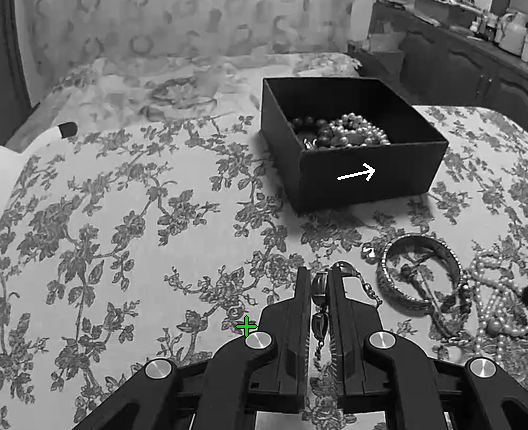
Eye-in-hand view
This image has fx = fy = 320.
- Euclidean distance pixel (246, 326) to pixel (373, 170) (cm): 14
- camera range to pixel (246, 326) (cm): 18
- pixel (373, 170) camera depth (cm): 23
